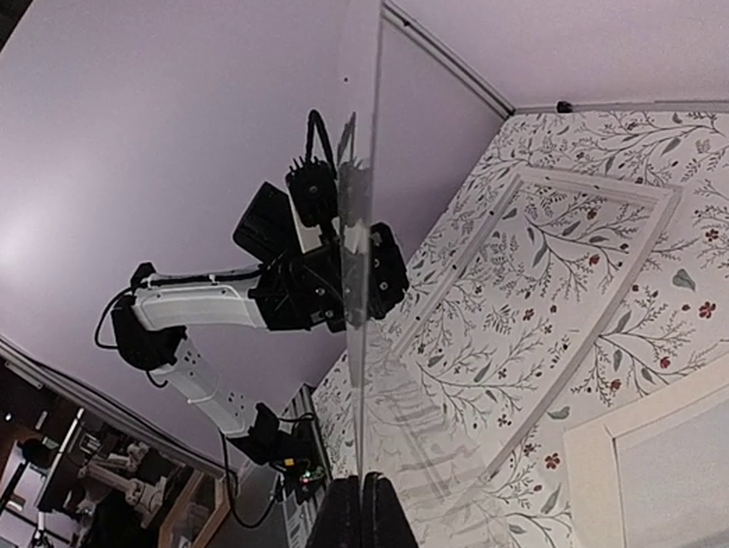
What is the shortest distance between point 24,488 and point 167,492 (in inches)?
113.26

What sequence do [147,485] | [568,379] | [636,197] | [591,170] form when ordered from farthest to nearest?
1. [147,485]
2. [591,170]
3. [636,197]
4. [568,379]

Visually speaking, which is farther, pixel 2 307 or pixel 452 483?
pixel 2 307

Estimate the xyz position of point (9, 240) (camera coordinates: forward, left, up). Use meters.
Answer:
(0.782, 0.724, 0.061)

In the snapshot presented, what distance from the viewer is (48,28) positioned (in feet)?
2.255

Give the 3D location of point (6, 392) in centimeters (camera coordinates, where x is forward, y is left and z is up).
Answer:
(90.9, 87.0, -30.0)

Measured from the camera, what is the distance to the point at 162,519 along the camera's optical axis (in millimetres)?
1311

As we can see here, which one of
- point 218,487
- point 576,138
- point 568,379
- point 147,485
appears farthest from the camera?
point 147,485

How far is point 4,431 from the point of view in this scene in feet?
11.096

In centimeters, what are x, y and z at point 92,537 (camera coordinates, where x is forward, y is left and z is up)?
(280.3, 202.3, -200.8)

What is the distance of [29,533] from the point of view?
2.786m

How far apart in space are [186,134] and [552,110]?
679mm

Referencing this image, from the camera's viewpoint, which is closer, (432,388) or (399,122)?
(432,388)

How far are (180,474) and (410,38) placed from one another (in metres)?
1.449

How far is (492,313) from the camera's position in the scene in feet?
2.039

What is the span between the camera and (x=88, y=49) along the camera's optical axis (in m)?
0.725

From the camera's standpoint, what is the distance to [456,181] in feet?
3.182

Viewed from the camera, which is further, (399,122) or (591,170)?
(399,122)

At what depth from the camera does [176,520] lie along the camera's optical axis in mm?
1192

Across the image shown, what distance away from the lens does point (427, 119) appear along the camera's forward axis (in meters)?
0.923

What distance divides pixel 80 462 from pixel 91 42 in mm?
1032

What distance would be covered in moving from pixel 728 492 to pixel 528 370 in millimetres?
274

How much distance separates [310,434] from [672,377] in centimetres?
65.3
